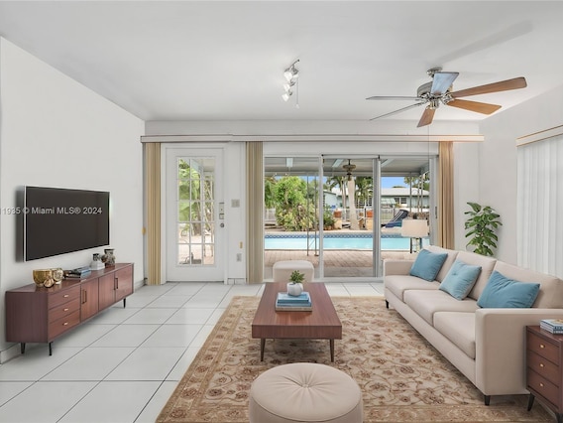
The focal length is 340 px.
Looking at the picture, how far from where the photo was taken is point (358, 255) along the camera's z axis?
6.85m

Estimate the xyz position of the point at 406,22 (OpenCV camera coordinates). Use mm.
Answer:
(994, -1495, 2658)

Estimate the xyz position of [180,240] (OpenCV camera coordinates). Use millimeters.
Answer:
(-1729, 504, 5920)

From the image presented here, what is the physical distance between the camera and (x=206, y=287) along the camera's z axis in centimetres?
554

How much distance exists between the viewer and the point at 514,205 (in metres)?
4.76

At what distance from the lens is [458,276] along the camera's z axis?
3304 mm

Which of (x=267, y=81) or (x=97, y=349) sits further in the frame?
(x=267, y=81)

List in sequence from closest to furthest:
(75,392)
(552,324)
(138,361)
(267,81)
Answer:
(552,324) → (75,392) → (138,361) → (267,81)

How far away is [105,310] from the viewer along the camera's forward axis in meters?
4.10

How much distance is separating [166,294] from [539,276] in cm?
456

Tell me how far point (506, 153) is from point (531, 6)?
2.96 m

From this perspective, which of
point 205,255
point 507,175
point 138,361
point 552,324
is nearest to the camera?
point 552,324

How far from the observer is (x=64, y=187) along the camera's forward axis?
12.3ft

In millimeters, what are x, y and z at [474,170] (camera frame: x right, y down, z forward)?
(3271, -697, 5653)

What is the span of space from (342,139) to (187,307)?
3.45 meters

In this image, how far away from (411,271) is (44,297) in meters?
3.89

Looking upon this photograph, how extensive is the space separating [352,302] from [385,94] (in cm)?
278

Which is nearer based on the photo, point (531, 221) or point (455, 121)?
point (531, 221)

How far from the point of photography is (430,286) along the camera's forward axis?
3727 millimetres

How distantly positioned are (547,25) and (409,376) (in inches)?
118

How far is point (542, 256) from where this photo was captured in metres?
4.25

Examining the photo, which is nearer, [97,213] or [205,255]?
[97,213]

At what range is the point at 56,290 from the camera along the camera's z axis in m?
3.06
